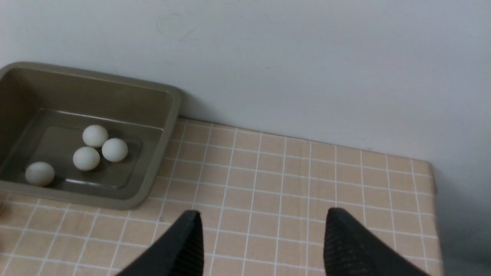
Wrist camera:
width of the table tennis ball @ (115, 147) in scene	1.6 inches
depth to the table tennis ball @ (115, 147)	22.6 inches
